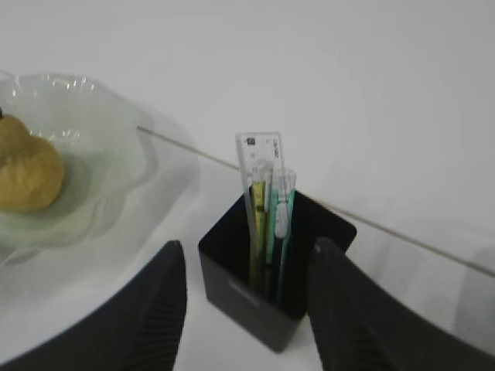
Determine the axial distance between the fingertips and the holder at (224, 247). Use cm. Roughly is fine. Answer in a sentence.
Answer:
Only counting the approach direction, the holder at (224, 247) is forward of the fingertip plane by 12 centimetres.
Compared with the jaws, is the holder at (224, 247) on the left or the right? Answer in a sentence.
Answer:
The lateral correction needed for the holder at (224, 247) is to the left.
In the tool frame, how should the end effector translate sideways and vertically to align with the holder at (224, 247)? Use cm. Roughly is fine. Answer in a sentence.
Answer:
To line the gripper up with the holder at (224, 247) in its own frame, it should move 1 centimetre to the left and 8 centimetres down.
